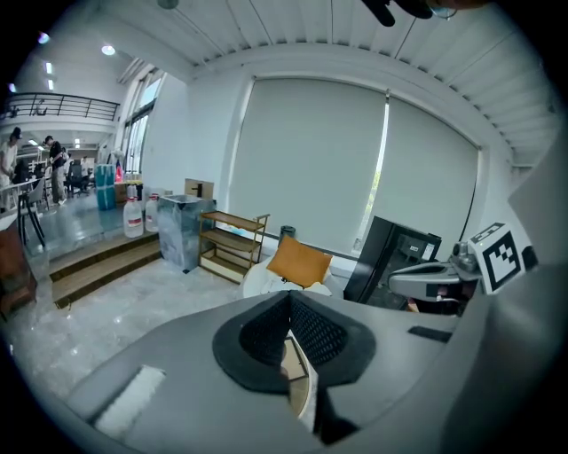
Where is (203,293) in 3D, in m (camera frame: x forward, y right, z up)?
(1.084, -0.777, -0.636)

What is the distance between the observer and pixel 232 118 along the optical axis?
126.1 centimetres

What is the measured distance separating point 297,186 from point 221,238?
1003mm

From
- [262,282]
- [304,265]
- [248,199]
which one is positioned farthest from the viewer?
[248,199]

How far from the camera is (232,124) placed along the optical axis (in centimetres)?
131.2

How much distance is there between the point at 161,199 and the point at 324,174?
177.2 centimetres

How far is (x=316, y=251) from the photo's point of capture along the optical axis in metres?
1.271

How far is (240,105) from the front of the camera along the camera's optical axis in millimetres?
1271

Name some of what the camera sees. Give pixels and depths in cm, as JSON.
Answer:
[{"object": "wooden shelf", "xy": [232, 242], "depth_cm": 130.8}]

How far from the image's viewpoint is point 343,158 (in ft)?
4.233

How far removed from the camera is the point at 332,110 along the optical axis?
117.6 centimetres

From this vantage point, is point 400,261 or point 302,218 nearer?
point 400,261

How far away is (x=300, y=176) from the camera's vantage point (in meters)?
1.442

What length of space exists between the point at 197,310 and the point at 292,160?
1737 mm

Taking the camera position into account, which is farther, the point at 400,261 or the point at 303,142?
the point at 303,142

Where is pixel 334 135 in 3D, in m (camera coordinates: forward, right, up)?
(1.249, 0.526, 1.000)

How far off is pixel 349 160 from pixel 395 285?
1474mm

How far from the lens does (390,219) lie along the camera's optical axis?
4.313 ft
